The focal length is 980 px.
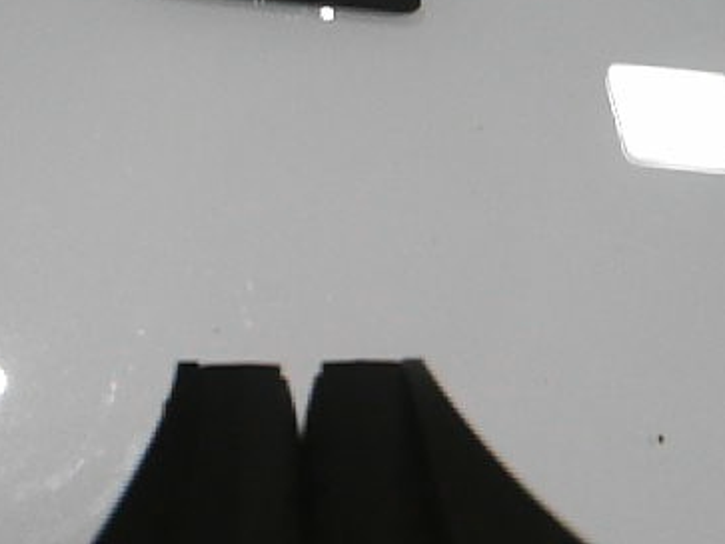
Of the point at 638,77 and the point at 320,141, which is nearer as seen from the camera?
the point at 320,141

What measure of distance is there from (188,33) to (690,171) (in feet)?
0.894

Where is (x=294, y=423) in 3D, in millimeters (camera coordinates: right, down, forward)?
(-7, 16, 108)

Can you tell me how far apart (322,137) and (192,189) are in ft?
0.243

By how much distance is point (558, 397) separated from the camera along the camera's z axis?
16.32 inches

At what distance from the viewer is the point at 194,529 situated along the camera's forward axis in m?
0.086

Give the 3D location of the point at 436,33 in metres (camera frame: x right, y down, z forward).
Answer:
(0.042, -0.136, 0.556)

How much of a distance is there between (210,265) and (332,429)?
1.094 feet

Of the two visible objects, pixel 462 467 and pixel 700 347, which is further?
pixel 700 347

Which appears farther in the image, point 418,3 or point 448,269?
point 418,3

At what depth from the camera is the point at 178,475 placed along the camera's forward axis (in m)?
0.094

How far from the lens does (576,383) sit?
1.378 feet

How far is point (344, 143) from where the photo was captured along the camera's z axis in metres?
0.491

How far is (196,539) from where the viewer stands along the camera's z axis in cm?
8.4

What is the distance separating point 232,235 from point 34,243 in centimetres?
8.8

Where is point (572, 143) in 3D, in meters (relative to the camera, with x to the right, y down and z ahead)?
(0.107, -0.067, 0.512)

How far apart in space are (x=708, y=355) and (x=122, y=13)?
345 millimetres

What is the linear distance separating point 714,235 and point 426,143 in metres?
0.142

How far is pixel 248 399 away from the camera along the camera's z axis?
10.9 cm

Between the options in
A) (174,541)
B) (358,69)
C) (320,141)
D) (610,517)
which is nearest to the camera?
(174,541)

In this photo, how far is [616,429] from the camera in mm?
409

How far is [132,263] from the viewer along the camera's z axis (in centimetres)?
42.7

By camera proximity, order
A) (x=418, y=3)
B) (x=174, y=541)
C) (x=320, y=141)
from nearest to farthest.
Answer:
1. (x=174, y=541)
2. (x=320, y=141)
3. (x=418, y=3)
